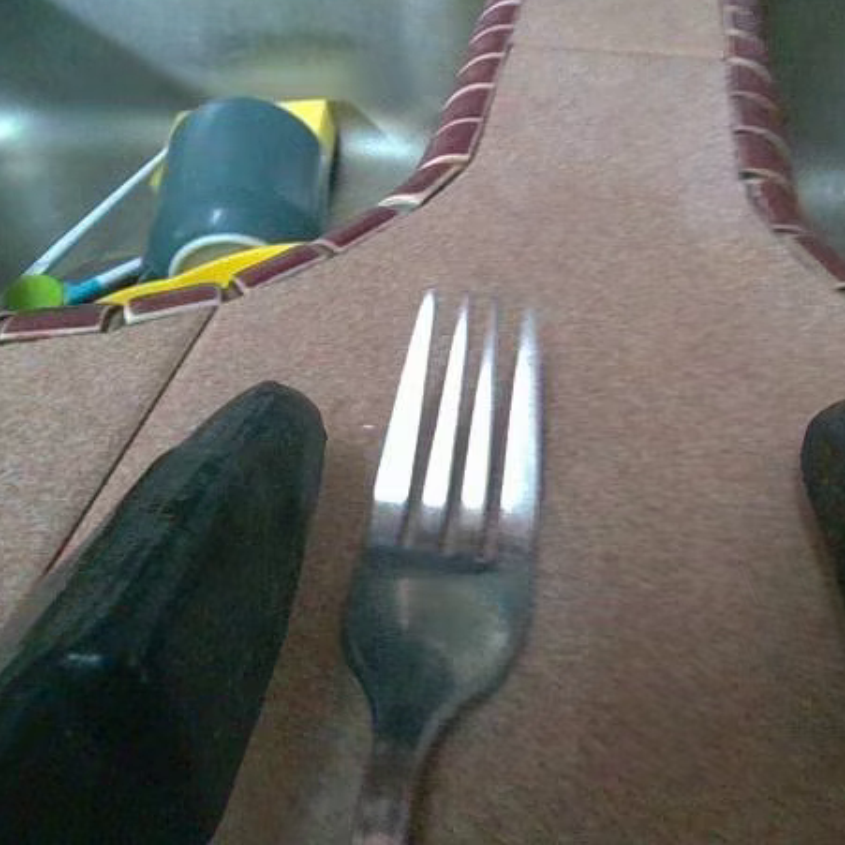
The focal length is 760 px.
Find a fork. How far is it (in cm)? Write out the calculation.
Pixel: (437, 615)
Endpoints: (360, 560), (530, 598)
Span in pixels = sqrt((530 - 360)^2 + (598 - 560)^2) = 174 px
True span ≈ 2.3 cm
Depth = focal length * true span / span in pixels = 760 * 2.3 / 174 = 10.0 cm
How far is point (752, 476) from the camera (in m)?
0.110
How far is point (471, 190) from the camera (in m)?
0.164
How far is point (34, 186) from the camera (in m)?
0.448
